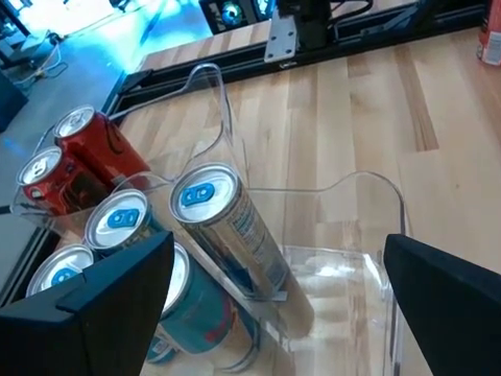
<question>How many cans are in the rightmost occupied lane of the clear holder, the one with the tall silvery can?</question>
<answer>Just one</answer>
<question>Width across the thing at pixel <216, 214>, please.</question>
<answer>I'd estimate 48 mm.</answer>
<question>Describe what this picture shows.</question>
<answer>A gripper with dark fingers is over a clear plastic holder of drink cans on a light wooden table, with a black rail behind it.</answer>
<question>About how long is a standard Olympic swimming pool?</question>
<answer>50 metres</answer>
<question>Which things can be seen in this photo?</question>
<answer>Drink cans, a clear plastic holder, a wooden tabletop, a black metal rail and two dark gripper fingers.</answer>
